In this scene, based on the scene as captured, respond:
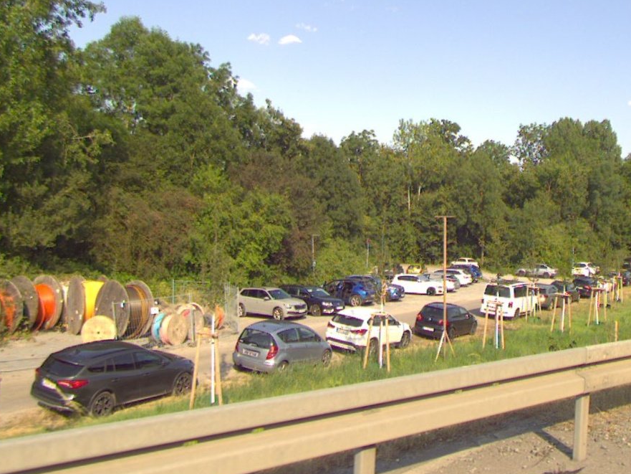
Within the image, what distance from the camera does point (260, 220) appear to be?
41.5 metres

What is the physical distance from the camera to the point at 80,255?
39.0m

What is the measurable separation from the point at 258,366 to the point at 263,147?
130ft

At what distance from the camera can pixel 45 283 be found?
31448 millimetres

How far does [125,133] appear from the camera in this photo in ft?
162

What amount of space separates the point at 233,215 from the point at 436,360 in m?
21.8

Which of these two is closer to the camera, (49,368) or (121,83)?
(49,368)

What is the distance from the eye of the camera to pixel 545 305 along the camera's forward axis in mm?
44898

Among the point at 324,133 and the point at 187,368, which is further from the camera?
the point at 324,133

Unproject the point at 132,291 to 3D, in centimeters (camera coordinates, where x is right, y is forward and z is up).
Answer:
(-734, 2921, -212)

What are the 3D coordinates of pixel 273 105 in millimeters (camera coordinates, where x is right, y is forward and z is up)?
(-3388, 59336, 10527)

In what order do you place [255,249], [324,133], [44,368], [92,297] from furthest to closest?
[324,133]
[255,249]
[92,297]
[44,368]

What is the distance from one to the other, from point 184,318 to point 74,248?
14.1 m

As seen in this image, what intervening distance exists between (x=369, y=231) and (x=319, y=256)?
17648 mm

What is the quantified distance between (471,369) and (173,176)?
30.7 meters

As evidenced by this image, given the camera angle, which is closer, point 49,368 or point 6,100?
point 49,368

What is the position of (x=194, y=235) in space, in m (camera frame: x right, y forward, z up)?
(-6.52, 39.15, 0.09)

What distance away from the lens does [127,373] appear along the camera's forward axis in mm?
18376

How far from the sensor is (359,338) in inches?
1023

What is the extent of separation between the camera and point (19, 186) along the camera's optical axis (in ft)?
105

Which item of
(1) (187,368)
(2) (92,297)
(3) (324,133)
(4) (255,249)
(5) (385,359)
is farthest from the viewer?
(3) (324,133)

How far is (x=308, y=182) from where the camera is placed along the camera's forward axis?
55131mm

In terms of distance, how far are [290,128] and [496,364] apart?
39.3 metres
